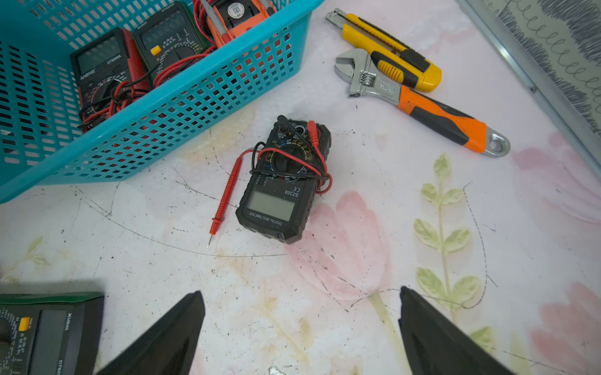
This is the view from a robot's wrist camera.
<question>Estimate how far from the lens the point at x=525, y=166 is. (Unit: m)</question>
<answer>The camera is 0.214 m from the point at x=525, y=166.</answer>
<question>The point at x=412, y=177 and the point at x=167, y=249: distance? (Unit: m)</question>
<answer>0.292 m</answer>
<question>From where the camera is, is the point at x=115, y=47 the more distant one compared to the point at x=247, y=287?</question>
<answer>Yes</answer>
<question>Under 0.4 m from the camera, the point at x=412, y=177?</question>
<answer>Yes</answer>
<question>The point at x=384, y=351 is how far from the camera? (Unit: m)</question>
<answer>Somewhere near 0.199 m.</answer>
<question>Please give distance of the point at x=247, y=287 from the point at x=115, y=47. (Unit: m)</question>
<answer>It's about 0.337 m.</answer>
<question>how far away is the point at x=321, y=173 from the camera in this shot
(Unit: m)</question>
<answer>It's 0.205 m away.</answer>
